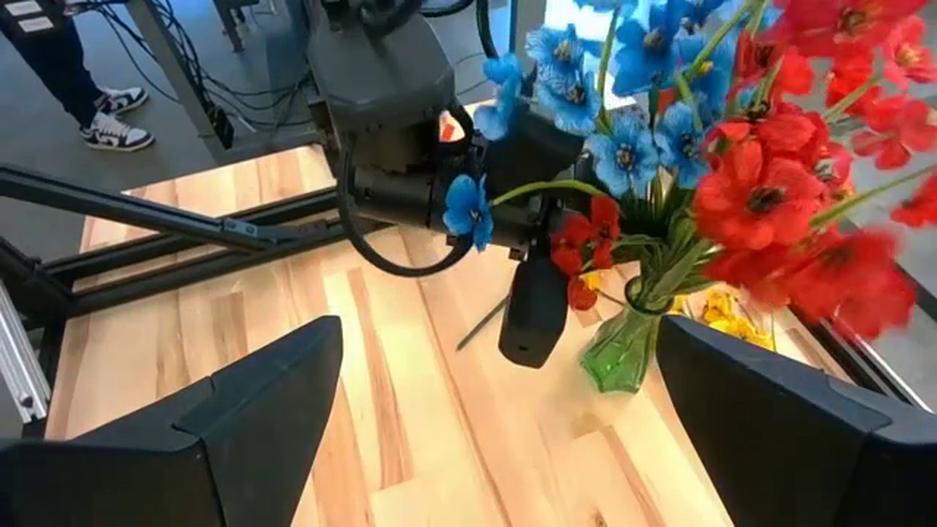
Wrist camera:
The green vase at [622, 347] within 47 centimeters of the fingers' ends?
Yes.

